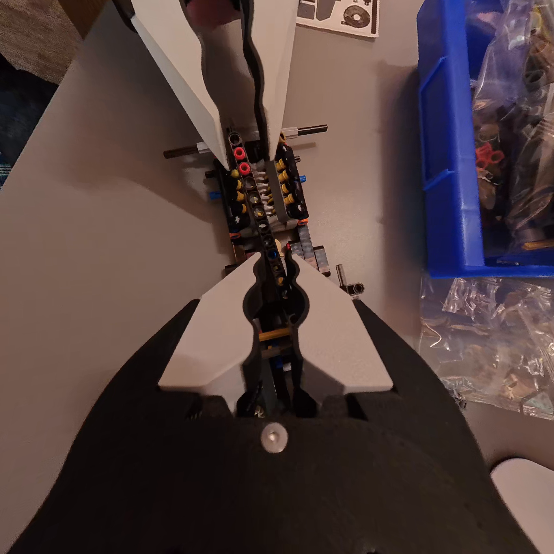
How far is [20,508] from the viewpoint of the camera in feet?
0.462

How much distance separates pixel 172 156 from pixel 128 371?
0.491 feet

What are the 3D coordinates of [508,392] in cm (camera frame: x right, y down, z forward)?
(16.8, 8.4, 16.8)

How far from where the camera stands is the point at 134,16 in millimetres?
93

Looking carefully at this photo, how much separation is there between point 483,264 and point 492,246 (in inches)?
1.55

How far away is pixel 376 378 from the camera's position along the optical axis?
66mm

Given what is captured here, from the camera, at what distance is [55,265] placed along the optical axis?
15.9cm

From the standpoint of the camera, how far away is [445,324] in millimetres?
176

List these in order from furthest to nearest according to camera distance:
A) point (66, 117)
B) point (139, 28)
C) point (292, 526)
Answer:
point (66, 117) > point (139, 28) > point (292, 526)

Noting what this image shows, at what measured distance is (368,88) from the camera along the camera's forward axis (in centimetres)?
19.8

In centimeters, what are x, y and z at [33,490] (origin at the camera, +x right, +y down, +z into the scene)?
(-14.9, 13.1, 14.3)

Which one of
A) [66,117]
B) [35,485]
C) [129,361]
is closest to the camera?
[129,361]

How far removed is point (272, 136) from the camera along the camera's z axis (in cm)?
12.5

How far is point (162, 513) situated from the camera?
0.040 m

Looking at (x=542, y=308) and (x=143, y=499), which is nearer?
(x=143, y=499)

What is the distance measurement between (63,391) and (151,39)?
200 mm

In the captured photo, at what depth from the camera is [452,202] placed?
0.140 metres

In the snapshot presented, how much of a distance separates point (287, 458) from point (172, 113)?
22.6 centimetres

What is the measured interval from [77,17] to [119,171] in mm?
498

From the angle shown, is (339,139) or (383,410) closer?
(383,410)

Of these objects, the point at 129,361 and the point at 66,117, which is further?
the point at 66,117

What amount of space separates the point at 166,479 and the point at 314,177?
0.190 m

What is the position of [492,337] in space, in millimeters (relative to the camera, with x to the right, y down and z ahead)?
(162, 45, 175)
